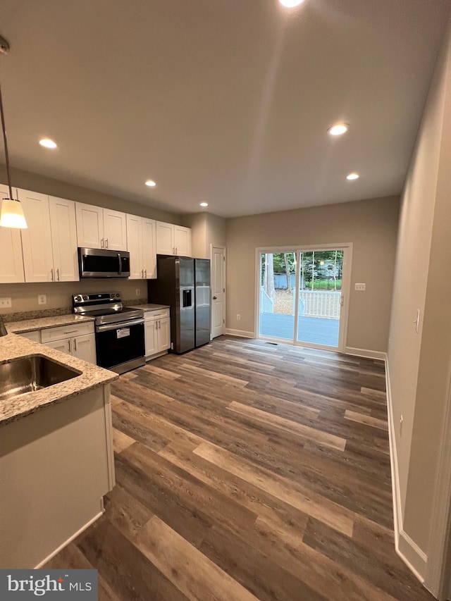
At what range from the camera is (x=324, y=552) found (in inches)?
53.2

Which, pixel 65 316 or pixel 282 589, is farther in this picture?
pixel 65 316

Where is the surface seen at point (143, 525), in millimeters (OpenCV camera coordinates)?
(-497, 1361, 1486)

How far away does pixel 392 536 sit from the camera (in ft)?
4.75

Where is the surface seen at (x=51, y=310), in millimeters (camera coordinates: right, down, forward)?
(-2364, 134, 3328)

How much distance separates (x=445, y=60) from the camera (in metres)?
1.19

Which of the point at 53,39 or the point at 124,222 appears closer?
the point at 53,39

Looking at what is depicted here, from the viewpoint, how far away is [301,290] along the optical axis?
4.94 meters

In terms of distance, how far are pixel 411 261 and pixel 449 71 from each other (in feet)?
4.03

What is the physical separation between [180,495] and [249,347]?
3272 millimetres

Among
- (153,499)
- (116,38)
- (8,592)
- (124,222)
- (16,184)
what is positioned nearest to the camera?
(8,592)

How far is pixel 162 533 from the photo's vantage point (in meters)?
1.44

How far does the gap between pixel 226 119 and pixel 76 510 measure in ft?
9.41

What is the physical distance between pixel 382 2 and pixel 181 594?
9.45ft

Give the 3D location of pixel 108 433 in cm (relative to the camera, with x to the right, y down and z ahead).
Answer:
(-75, 85, 157)

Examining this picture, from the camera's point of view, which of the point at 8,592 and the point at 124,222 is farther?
the point at 124,222

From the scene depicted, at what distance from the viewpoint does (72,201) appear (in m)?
3.27

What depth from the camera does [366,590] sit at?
1195mm

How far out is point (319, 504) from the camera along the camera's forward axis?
5.36ft

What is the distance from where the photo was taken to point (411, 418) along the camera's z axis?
1.34 m

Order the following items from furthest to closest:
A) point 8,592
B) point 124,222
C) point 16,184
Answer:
point 124,222, point 16,184, point 8,592

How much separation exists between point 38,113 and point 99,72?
0.78 m

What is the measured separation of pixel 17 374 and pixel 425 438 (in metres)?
2.53
